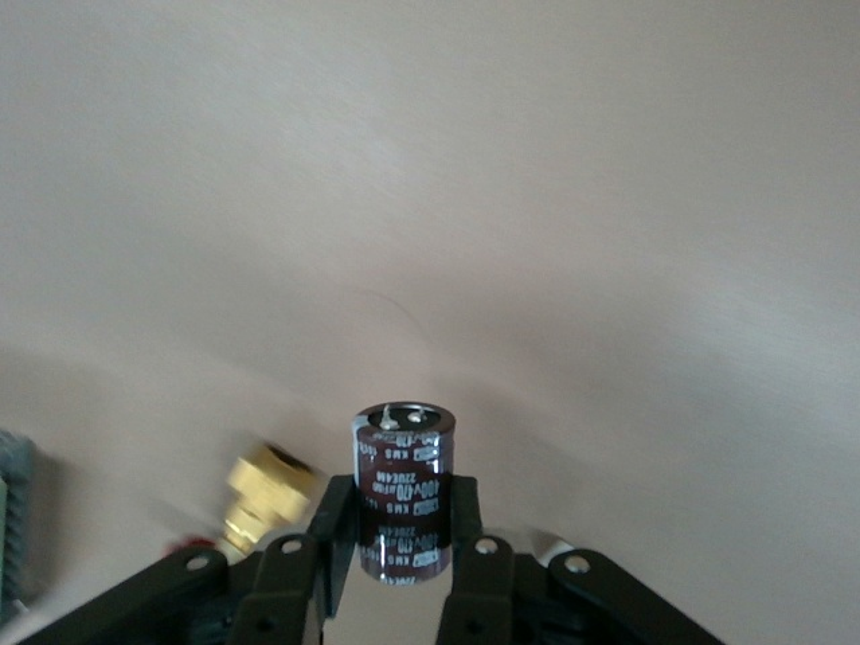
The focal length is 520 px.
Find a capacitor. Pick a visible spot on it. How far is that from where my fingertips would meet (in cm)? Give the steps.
Where the fingertips would meet: pixel (401, 525), depth ≈ 16.4 cm
Capacitor: pixel (399, 465), depth ≈ 14.1 cm
Forward = object depth − fingertip depth = 14.1 − 16.4 = -2.3 cm
Right of the fingertips ≈ 0.1 cm
Down from the fingertips ≈ -2.5 cm
Distance = √(forward² + right² + down²) = √((-2.3)² + 0.1² + (-2.5)²) = 3.4 cm
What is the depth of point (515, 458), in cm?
25.6
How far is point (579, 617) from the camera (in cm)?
10.1
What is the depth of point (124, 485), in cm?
27.4
